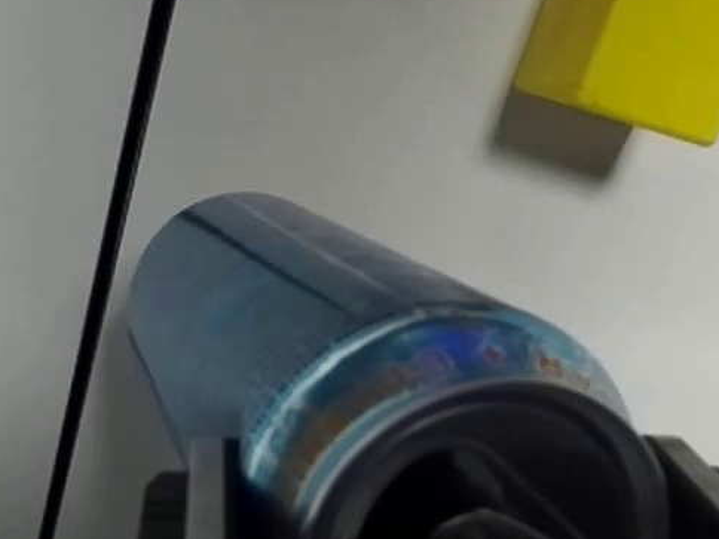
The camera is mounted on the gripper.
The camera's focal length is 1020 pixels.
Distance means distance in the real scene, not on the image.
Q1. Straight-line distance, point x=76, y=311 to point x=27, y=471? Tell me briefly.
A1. Around 6.6 cm.

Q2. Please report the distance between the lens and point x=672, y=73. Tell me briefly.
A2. 32.9 cm, roughly.

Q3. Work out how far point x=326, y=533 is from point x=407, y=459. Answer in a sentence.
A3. The distance is about 1.5 cm.

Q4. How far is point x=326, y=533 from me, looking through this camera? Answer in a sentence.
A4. The camera is 13.8 cm from point x=326, y=533.

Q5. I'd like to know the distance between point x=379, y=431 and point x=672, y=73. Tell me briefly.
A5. Around 22.6 cm.

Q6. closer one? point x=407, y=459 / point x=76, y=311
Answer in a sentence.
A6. It's point x=407, y=459.

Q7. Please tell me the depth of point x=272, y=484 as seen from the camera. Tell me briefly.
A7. Looks like 14.4 cm.

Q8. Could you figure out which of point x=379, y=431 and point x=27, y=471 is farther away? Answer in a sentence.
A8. Point x=27, y=471 lies farther out.

